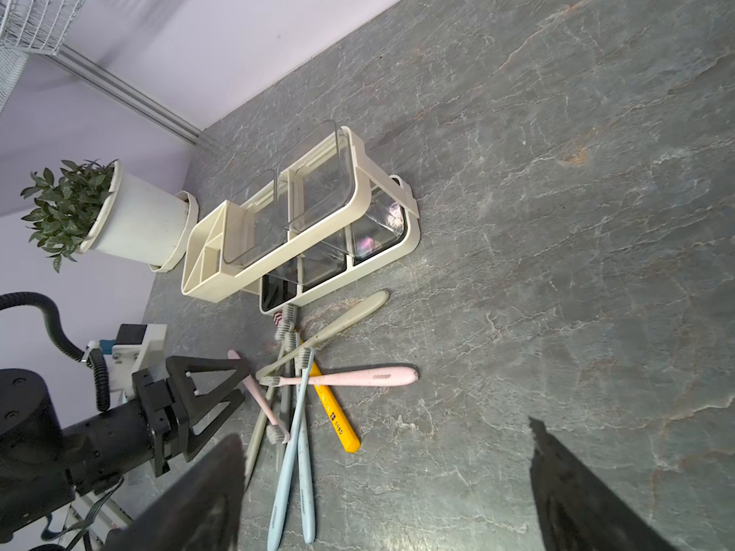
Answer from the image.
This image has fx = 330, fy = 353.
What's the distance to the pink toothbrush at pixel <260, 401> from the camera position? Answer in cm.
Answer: 38.4cm
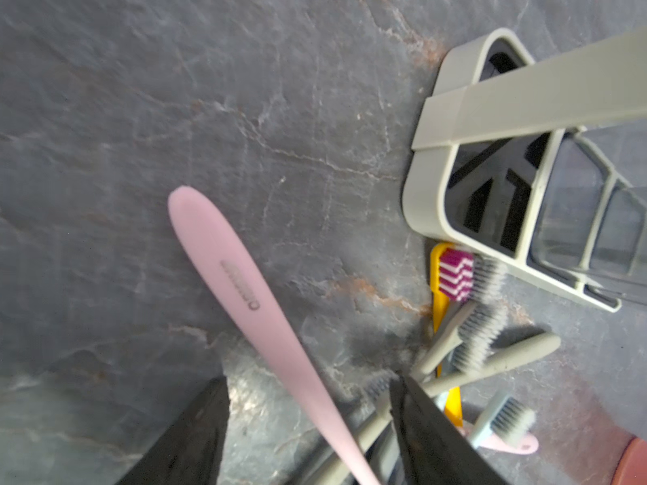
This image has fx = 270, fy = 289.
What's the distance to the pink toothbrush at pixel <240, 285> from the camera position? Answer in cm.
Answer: 8.7cm
